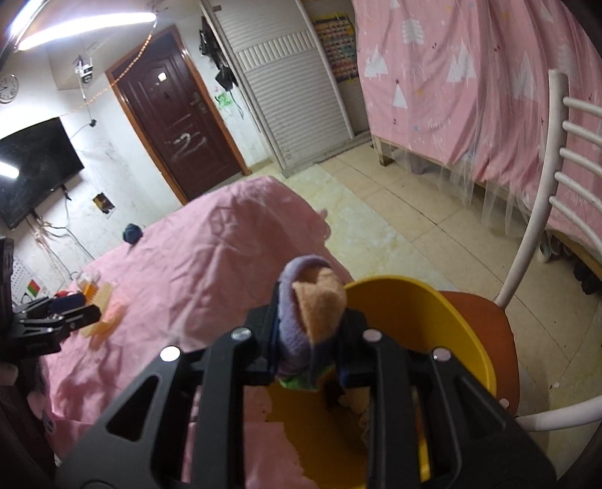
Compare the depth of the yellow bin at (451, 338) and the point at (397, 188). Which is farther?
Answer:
The point at (397, 188)
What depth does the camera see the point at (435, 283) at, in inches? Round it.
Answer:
33 inches
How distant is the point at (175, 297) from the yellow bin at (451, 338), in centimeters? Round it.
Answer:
26 centimeters
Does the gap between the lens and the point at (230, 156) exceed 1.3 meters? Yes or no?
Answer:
Yes
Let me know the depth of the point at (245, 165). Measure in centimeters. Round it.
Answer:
247 centimeters
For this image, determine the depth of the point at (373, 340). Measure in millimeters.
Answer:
73 millimeters
